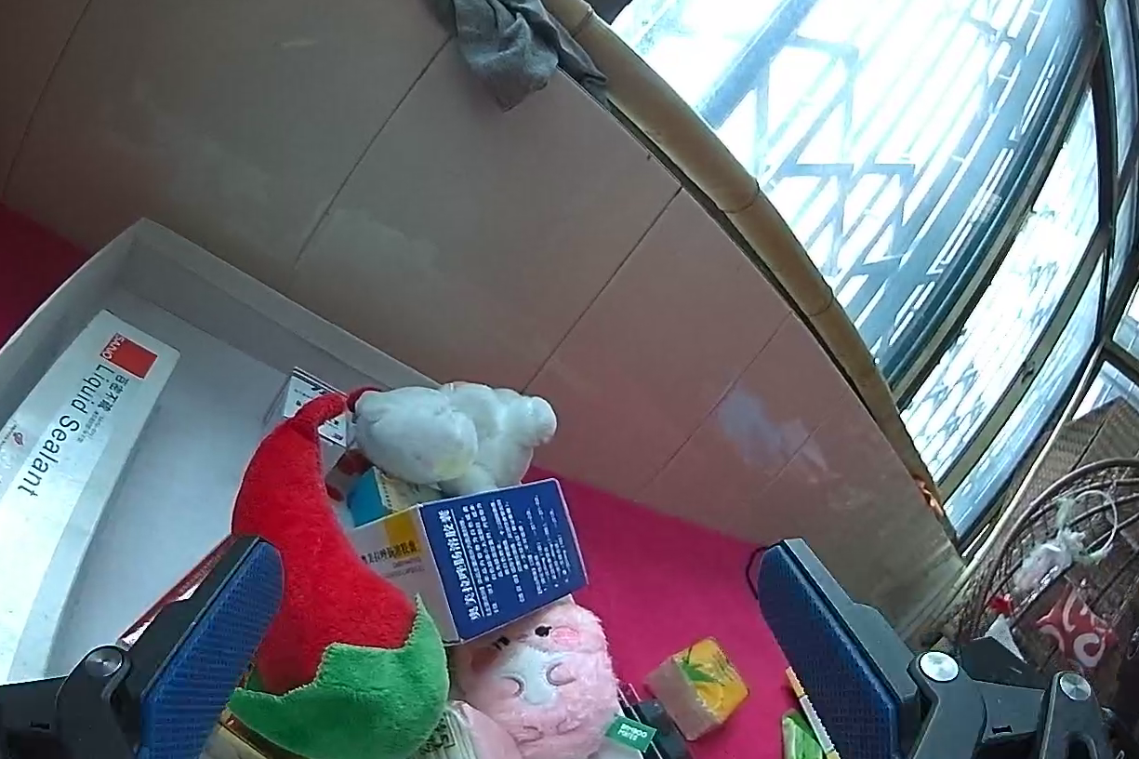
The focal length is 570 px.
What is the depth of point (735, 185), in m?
0.437
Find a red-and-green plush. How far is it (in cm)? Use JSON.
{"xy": [333, 619], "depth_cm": 12.6}
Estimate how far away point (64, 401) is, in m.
0.147
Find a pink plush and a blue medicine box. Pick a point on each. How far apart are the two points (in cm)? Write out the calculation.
Pink plush: at (547, 679), depth ≈ 19.3 cm
Blue medicine box: at (500, 558), depth ≈ 20.6 cm
Gap in the image plane ≈ 4.8 cm
Depth gap = 20.6 - 19.3 = 1.3 cm
Total distance = √(gap in the image plane² + depth gap²) = √(4.8² + 1.3²) = 5.0 cm
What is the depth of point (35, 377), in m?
0.165
